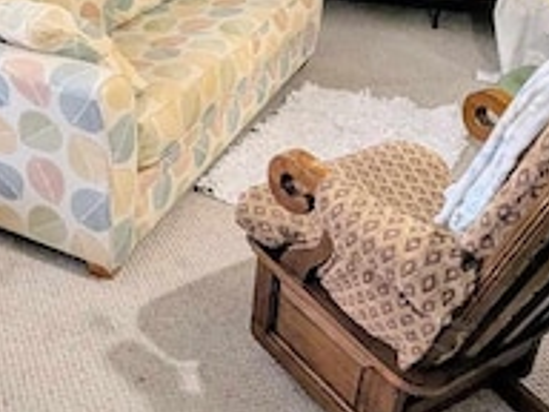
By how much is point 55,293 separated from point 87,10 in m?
1.07

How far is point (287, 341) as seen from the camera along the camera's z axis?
193 cm

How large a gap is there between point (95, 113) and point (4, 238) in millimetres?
676

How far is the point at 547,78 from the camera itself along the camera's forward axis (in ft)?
3.75

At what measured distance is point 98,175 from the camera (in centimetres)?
200

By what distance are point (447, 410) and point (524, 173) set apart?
0.92m

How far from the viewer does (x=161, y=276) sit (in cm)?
223

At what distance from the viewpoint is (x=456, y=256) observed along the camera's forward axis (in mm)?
1396

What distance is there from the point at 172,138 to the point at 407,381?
1.02 m

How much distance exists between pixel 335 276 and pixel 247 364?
473 millimetres

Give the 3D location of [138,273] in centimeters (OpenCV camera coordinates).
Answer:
(-42, 20, 223)

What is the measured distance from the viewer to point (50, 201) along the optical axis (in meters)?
2.11

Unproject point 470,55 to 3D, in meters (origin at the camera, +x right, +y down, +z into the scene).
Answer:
(0.94, -0.78, 3.96)

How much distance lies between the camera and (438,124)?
3235 mm

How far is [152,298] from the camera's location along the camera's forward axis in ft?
7.03

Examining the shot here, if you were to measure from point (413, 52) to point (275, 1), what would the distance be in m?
1.12

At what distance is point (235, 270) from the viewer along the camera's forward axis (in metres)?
2.30

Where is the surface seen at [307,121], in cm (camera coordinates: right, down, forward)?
(11, -36, 314)
